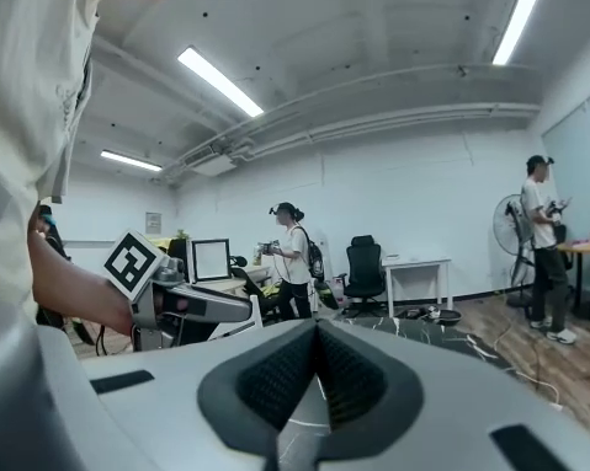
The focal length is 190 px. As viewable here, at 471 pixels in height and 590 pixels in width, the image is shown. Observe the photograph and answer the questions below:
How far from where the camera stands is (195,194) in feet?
14.965

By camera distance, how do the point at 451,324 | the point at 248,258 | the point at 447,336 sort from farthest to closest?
1. the point at 248,258
2. the point at 451,324
3. the point at 447,336

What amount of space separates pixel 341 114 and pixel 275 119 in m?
1.149

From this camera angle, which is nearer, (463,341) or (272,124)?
(463,341)

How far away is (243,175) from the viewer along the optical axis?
3.824 m

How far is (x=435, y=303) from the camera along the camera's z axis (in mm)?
2172

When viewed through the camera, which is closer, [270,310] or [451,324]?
[451,324]

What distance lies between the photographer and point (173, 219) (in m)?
4.851

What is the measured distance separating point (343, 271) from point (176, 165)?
4.336 m

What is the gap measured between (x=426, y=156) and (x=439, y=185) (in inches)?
18.96

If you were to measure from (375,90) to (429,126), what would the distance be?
42.86 inches

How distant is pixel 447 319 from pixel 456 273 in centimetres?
94.1

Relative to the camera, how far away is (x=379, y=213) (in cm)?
259.2

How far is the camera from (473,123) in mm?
1874

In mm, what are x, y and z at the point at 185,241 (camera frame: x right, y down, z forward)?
(-985, 57, 1569)

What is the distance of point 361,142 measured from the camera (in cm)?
273.6

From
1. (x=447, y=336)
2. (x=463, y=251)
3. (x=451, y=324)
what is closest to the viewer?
(x=447, y=336)

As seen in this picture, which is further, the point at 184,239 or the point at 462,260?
the point at 462,260

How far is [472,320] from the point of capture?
144.0 cm

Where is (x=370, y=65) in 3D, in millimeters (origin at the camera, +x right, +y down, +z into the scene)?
(1093, -2644, 2111)

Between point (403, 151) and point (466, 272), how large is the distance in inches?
80.87

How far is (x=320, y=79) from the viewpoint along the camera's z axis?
2461mm

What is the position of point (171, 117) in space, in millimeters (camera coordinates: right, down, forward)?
(-2189, -2024, 2641)
